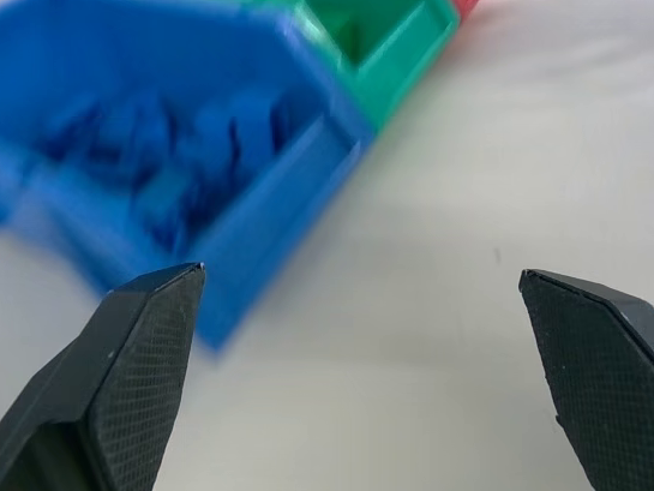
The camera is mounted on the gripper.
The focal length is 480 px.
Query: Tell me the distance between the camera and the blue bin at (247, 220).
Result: About 169 millimeters.
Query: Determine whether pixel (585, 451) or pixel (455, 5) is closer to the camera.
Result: Pixel (585, 451).
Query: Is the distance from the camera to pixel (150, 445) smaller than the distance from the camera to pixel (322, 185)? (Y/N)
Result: Y.
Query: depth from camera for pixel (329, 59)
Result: About 200 millimeters.
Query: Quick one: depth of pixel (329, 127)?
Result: About 200 millimeters.
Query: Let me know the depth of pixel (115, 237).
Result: About 150 millimeters.
